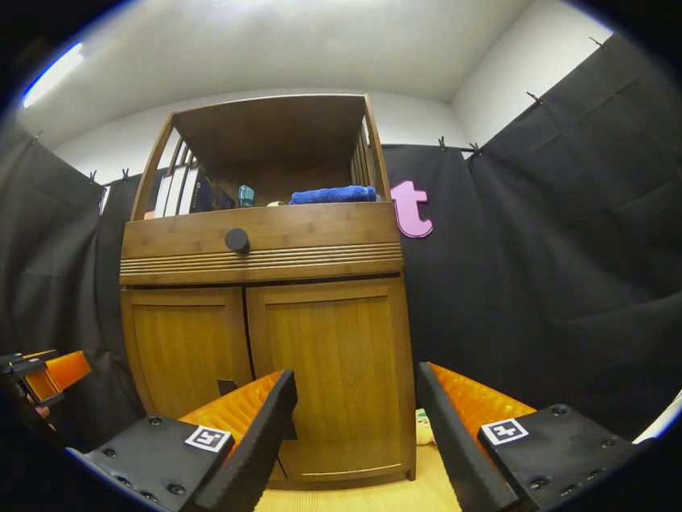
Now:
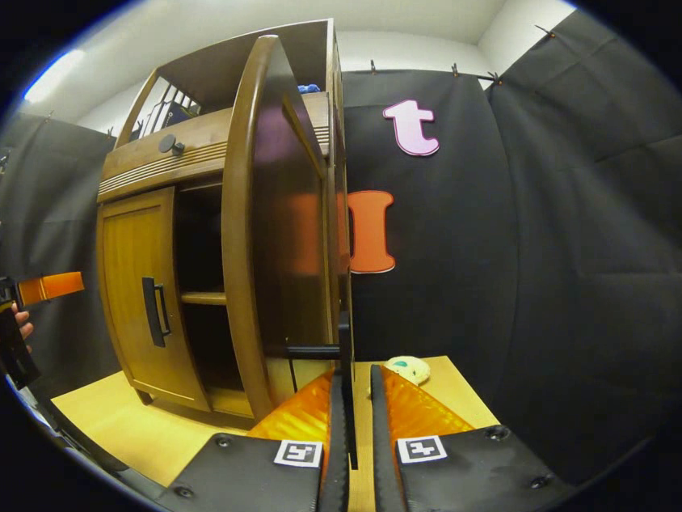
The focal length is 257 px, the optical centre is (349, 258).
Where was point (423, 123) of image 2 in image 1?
[419, 204]
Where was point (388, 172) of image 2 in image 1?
hidden
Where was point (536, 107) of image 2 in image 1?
[514, 184]
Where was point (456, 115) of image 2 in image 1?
[445, 192]
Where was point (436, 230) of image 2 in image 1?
[433, 301]
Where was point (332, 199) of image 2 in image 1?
[396, 304]
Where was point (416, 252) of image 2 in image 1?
[420, 324]
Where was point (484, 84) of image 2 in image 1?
[465, 156]
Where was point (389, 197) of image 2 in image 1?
hidden
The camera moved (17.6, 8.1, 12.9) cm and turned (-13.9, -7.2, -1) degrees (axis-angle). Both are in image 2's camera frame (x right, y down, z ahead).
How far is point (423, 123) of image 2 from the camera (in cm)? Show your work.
Same point in image 1: (419, 204)
Lens distortion: too large to triangulate
Estimated depth ≈ 89.0 cm
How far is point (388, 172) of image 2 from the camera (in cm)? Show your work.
Same point in image 1: hidden, so can't triangulate
Estimated depth ≈ 90.4 cm
